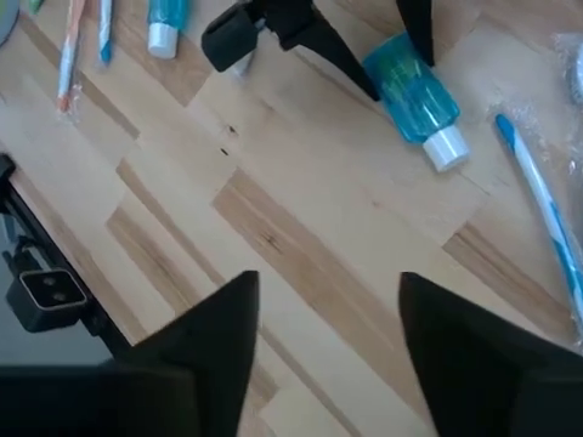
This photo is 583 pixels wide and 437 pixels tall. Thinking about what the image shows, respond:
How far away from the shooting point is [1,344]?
5.416 feet

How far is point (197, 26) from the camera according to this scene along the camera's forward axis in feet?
1.093

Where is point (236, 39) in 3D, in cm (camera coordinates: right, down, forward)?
(-3.0, -9.8, 21.5)

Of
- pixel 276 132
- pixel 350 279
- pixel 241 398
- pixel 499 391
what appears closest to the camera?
pixel 499 391

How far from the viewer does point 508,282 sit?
0.769 feet

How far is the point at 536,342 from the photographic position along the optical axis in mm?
66

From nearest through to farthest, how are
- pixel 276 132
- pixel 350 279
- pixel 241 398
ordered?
pixel 241 398 < pixel 350 279 < pixel 276 132

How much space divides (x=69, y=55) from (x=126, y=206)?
0.168m

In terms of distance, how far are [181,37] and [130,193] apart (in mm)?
143

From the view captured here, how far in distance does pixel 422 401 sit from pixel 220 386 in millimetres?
219

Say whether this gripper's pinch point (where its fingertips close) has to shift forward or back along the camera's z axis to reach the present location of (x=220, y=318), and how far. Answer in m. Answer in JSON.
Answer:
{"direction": "back", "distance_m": 0.034}

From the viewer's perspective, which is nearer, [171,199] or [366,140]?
[366,140]

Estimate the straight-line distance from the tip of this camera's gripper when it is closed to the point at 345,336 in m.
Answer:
0.173

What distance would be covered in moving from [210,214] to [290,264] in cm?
8.0

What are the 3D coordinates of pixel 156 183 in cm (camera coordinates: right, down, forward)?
(-11.7, -3.0, 33.9)

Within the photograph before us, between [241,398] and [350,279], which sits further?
[350,279]

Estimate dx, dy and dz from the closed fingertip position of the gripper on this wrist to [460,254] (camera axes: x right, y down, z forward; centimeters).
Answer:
(9.5, 0.3, 13.6)

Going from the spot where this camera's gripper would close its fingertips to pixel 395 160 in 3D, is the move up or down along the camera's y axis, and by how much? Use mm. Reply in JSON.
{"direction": "up", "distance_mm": 58}

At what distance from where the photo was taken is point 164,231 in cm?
33.3

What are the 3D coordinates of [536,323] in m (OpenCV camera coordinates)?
(0.142, 0.061, 0.227)

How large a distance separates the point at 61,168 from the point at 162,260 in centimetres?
15.4

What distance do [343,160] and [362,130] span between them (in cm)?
2.5

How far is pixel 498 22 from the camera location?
0.246m

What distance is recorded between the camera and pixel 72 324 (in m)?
0.346

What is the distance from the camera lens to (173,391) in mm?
50

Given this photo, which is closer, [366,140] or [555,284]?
[555,284]

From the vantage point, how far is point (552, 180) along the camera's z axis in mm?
229
